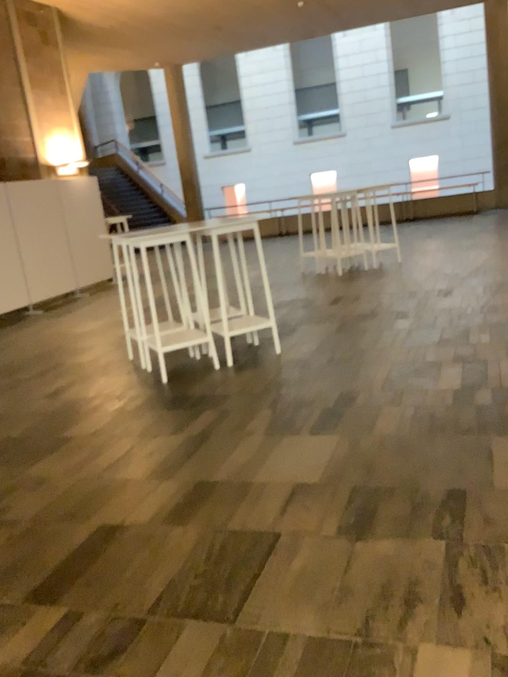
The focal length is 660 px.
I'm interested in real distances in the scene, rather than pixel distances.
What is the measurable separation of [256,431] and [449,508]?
4.78 ft

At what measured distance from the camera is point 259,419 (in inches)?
166

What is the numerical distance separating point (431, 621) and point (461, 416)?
1836mm

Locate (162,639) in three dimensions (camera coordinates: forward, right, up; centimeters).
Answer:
(222, -31, -102)

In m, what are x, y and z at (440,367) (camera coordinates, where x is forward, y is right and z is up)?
(4.64, 1.32, -0.21)

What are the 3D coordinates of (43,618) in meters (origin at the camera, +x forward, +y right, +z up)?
(2.44, -0.78, -1.04)

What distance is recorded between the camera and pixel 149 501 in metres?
3.26

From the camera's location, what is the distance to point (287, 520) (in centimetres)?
290

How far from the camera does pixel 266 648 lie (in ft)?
6.91

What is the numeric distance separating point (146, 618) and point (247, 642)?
1.35 ft

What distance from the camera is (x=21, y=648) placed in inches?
89.7

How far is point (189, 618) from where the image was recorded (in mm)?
2312

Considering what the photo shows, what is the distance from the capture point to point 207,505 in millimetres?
3143

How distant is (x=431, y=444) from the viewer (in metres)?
3.47

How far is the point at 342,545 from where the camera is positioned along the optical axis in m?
2.64

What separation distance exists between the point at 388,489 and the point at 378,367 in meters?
1.90

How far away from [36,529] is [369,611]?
1699 mm
